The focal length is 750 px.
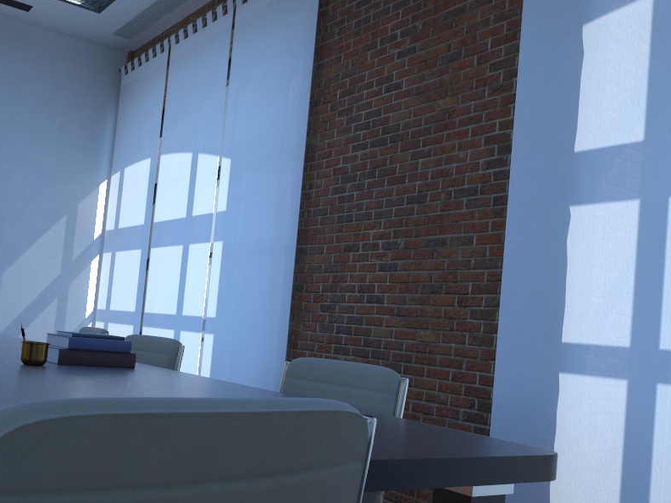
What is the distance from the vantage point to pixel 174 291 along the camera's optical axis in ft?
21.7

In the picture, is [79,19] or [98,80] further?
[98,80]

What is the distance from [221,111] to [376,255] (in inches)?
95.8

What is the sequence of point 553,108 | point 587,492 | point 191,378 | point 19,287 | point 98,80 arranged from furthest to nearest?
point 98,80
point 19,287
point 553,108
point 587,492
point 191,378

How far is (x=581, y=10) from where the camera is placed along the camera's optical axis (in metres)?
3.60

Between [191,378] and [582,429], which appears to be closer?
[191,378]

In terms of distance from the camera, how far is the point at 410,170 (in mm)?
4492

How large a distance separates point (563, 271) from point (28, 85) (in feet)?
21.0

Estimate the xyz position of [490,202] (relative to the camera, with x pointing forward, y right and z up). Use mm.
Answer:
(3967, 802, 251)

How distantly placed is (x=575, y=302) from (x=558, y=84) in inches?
41.2

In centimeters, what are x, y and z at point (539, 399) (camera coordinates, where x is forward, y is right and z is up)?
(346, 93, -68)

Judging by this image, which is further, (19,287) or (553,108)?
(19,287)

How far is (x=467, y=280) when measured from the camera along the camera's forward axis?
401 cm

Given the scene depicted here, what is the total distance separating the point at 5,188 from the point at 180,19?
2499 mm

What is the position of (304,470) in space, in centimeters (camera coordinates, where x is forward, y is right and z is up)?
(83, -3, -25)

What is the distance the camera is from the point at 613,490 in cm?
310

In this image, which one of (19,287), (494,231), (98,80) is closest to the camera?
(494,231)

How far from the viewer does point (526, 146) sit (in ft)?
12.3

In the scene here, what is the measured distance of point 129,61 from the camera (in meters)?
8.49

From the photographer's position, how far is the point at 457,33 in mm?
4340

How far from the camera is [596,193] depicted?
11.1 ft

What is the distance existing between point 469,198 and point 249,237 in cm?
214

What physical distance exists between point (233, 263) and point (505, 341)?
9.03 feet
